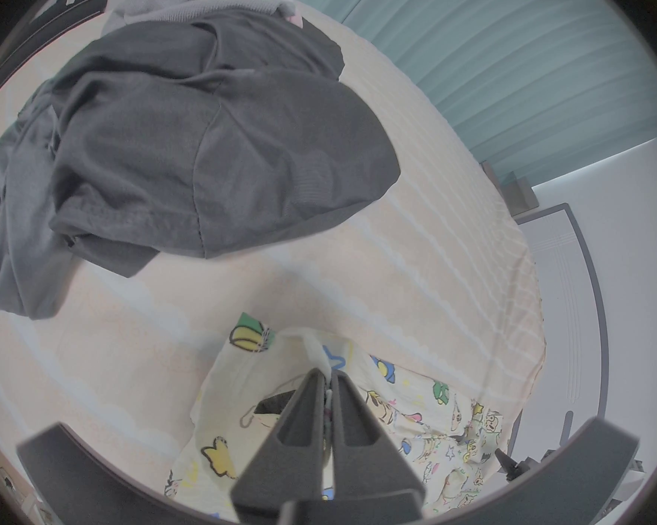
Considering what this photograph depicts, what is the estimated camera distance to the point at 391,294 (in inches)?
7.50

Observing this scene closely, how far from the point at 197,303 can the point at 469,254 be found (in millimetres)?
449

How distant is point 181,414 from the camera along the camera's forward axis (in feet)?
0.261

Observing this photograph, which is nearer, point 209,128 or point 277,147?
point 209,128

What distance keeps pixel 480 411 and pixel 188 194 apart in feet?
1.549

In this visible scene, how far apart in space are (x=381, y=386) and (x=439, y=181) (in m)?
0.410

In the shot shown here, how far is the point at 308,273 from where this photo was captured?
0.486 feet

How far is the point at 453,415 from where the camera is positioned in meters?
0.177

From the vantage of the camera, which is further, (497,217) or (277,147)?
(497,217)

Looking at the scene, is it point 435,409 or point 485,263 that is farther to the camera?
point 485,263

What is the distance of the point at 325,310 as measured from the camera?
0.148 meters

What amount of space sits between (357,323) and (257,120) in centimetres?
17.4

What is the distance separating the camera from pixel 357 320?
161 millimetres

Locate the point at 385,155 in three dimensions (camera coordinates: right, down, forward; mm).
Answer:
(60, -114, 187)

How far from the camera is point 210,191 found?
8.3cm

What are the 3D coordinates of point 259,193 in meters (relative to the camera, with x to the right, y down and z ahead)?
(-0.040, -0.040, 0.105)

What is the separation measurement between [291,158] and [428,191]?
10.81 inches

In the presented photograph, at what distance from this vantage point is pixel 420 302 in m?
0.215

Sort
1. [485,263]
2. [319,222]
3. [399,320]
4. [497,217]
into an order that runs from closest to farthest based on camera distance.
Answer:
[319,222], [399,320], [485,263], [497,217]

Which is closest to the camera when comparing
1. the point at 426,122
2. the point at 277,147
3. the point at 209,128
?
the point at 209,128

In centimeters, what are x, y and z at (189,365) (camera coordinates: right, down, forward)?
(-8.4, 6.2, 9.2)

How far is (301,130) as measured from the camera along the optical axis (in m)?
0.132

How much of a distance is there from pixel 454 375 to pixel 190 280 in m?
0.339
